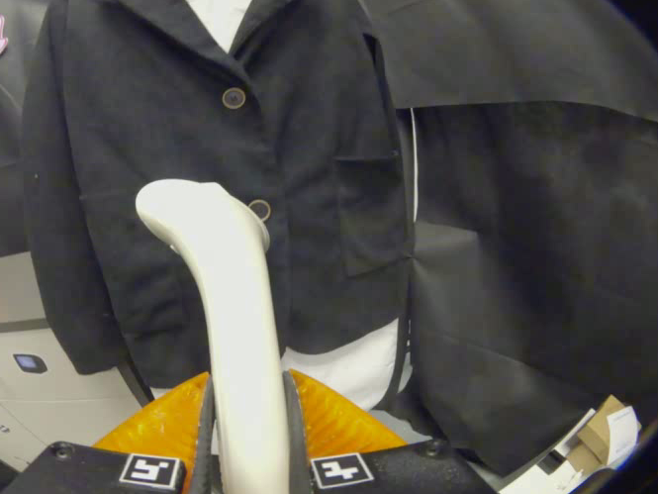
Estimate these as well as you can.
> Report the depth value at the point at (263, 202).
283 millimetres
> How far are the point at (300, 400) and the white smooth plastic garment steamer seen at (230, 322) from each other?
47 millimetres
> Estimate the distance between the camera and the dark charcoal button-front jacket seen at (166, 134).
229 millimetres
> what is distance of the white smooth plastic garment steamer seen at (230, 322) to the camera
121 millimetres
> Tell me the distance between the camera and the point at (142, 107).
213 millimetres
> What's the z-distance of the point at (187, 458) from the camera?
67 millimetres
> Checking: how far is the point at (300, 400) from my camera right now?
112 millimetres
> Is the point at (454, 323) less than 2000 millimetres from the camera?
yes
